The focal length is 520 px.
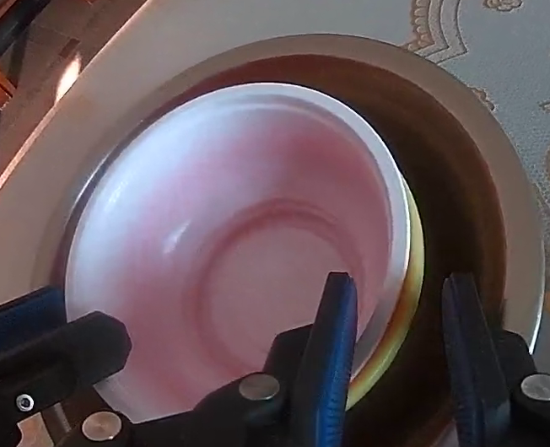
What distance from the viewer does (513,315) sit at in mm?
114

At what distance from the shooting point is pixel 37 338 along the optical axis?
0.435ft

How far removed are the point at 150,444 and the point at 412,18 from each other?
23.4 cm

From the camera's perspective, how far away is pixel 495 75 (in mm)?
207

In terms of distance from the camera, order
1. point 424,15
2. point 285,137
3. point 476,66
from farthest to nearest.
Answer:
point 424,15
point 476,66
point 285,137

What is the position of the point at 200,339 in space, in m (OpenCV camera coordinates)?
(-0.028, 0.042, 0.185)

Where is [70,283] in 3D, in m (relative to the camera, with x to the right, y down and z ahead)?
(-0.071, 0.022, 0.169)

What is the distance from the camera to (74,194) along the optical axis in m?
0.201

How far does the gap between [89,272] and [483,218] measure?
129 mm

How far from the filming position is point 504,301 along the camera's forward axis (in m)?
0.116

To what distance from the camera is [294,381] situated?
0.288ft

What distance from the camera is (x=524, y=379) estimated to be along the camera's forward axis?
78mm

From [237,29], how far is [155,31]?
7.2 centimetres

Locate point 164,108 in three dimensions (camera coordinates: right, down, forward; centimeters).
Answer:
(-4.4, -4.3, 19.7)

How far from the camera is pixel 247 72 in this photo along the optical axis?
0.621 feet

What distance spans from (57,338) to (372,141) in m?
0.106

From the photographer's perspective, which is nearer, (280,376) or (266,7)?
(280,376)

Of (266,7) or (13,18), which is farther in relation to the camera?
(13,18)

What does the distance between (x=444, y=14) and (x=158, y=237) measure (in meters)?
0.174

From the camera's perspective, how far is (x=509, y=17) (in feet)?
0.717

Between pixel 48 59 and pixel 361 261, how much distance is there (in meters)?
2.346

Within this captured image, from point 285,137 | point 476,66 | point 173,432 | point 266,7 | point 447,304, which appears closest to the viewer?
point 173,432

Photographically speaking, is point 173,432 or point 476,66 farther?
point 476,66
